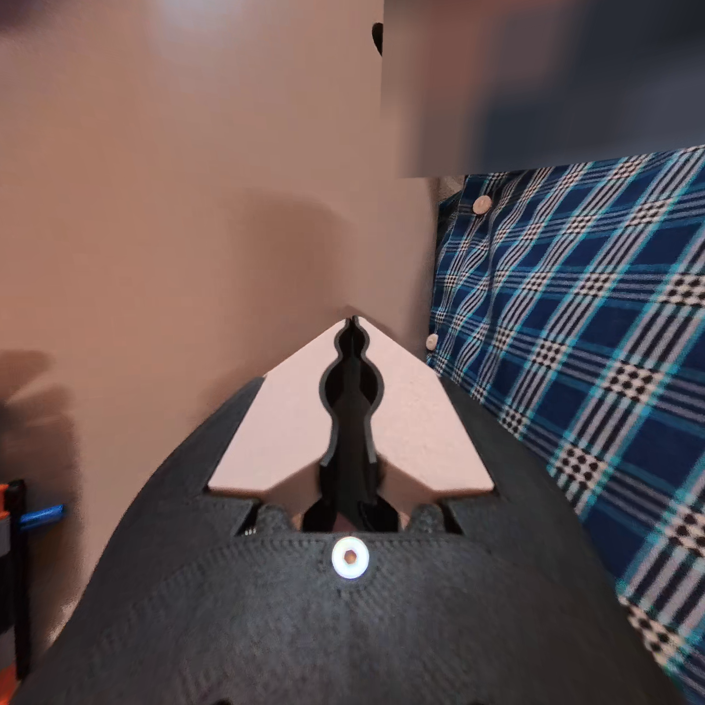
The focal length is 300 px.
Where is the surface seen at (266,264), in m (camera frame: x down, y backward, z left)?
(-0.040, -0.134, 0.039)

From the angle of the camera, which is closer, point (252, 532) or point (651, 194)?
point (252, 532)

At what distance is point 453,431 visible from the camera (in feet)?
0.252

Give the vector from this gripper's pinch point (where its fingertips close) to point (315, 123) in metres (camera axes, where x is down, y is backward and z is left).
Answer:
(-0.112, -0.013, 0.021)

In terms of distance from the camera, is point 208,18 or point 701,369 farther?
point 208,18

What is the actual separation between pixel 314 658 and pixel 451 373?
0.135 meters

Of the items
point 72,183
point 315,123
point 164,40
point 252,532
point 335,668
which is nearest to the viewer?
point 335,668

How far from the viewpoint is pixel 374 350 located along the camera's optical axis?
10.8cm

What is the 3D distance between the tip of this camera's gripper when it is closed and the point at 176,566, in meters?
0.118

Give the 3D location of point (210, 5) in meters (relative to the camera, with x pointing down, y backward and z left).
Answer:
(-0.162, -0.138, 0.066)

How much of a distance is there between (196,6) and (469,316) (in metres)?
0.192

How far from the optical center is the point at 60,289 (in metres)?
0.093

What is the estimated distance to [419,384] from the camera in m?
0.092

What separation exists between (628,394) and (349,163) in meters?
0.173

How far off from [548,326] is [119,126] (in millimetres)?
176

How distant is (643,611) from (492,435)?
0.054 metres

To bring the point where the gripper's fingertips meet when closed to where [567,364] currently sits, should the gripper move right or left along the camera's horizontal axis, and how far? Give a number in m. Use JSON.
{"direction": "right", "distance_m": 0.073}

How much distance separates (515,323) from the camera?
0.406 ft

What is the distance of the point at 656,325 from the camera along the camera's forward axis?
0.084 m

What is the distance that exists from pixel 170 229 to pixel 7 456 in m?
0.086

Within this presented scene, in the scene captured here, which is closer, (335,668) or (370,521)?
(335,668)

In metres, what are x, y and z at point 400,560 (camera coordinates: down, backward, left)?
(0.034, -0.049, -0.008)

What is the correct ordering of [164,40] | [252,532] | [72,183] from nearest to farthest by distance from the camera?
[252,532] → [72,183] → [164,40]

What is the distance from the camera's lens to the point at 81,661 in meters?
0.039

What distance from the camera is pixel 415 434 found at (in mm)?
76

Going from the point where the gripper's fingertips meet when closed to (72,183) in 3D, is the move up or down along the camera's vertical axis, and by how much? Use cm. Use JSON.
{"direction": "up", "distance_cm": 4.1}

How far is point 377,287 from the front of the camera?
0.172m
